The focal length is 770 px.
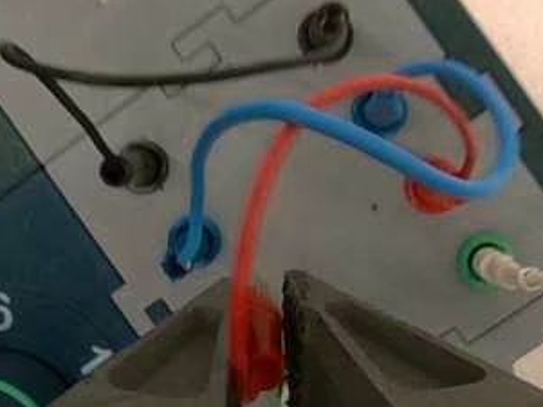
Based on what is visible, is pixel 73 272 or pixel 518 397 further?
pixel 73 272

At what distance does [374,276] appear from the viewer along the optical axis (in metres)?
0.197

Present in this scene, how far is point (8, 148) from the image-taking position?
19.5 centimetres

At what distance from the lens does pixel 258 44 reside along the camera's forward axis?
0.194m

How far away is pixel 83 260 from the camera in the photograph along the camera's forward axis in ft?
0.648

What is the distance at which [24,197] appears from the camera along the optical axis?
0.642ft

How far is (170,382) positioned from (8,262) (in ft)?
0.398

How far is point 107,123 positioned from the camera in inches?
7.64

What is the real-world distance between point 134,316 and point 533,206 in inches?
4.12

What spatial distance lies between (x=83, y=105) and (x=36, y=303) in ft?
0.175

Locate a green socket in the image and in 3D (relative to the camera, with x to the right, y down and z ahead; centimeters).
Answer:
(484,262), at (5.1, 1.4, 18.9)

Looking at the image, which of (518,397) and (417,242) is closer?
(518,397)

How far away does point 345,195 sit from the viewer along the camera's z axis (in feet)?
0.643

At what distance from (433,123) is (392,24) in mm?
27

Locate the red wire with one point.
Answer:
[249,218]

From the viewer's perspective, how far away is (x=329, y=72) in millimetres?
195

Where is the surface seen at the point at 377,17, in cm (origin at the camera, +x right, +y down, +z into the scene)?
(2.7, -4.8, 19.5)

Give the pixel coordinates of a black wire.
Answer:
[179,74]

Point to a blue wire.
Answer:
(395, 157)

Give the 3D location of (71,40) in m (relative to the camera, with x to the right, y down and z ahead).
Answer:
(-0.052, -0.042, 0.192)

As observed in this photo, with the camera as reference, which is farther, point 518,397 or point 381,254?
point 381,254
